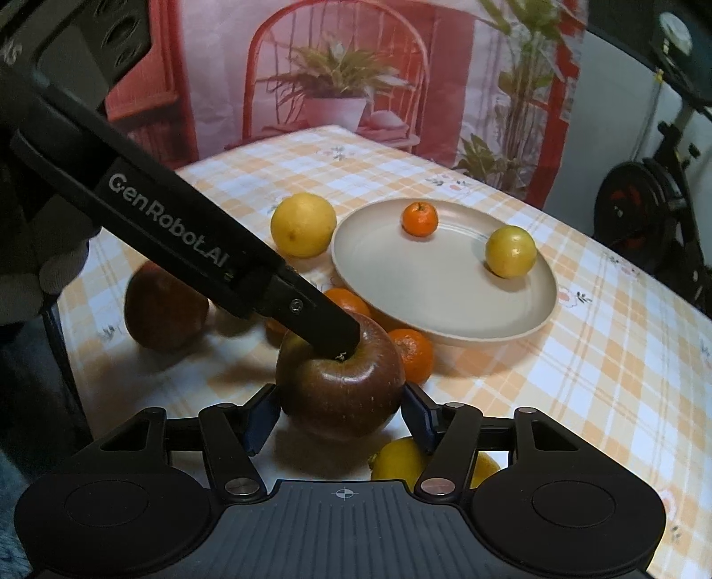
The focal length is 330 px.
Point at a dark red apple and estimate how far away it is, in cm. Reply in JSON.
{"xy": [334, 401], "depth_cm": 11.6}
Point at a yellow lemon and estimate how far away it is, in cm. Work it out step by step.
Location: (302, 224)
Opposite edges: (291, 255), (313, 194)
Apparent size = √((313 - 291)² + (255 - 194)²) = 65 px
True size ≈ 5.5 cm
Distance from the camera = focal length · true size / apparent size = 330 · 5.5 / 65 = 27.9 cm
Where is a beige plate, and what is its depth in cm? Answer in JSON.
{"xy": [434, 284], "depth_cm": 26.6}
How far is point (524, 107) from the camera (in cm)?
67.3
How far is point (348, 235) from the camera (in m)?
0.289
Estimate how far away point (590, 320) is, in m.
0.245
